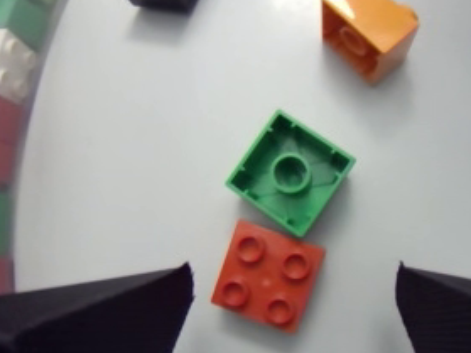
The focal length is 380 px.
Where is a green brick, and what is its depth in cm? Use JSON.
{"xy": [287, 176], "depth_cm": 13.2}
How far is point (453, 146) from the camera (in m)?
0.145
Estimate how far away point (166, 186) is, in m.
0.151
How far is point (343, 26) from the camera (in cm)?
14.2
